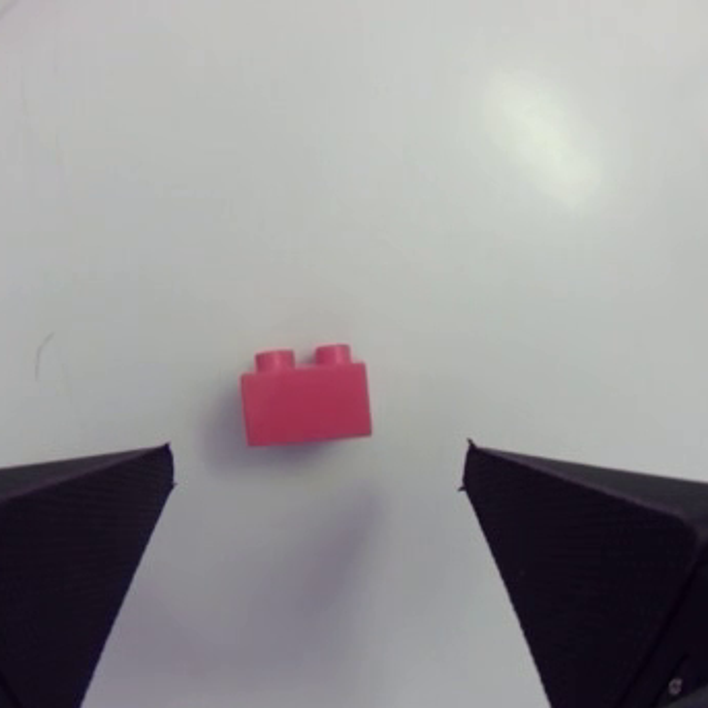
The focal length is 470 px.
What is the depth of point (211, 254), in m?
0.146
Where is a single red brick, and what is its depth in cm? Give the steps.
Position in the image: (304, 403)
Edges: (242, 402), (367, 388)
Size in pixels = sqrt((367 - 242)^2 + (402 - 388)^2) = 126 px
Actual size: about 3.1 cm
Distance from the camera = focal length * actual size / size in pixels = 470 * 3.1 / 126 = 11.6 cm
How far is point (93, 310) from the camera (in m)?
0.147
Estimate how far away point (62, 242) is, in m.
0.147
